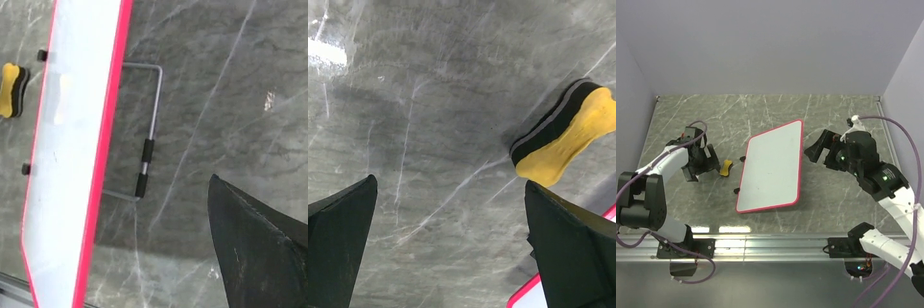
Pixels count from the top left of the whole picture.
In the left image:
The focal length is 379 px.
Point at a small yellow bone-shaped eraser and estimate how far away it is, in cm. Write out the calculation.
Position in the image: (12, 90)
Edge pixels: (5, 118), (17, 65)
Span in pixels = sqrt((17 - 5)^2 + (118 - 65)^2) = 54 px
Actual span ≈ 7.6 cm
Distance from the camera = focal length * actual span / span in pixels = 379 * 7.6 / 54 = 53.3 cm
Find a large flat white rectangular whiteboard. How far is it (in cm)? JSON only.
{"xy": [75, 133], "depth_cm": 27.8}
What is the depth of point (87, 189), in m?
0.230
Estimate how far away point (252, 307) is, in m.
0.103
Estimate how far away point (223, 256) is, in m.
0.131
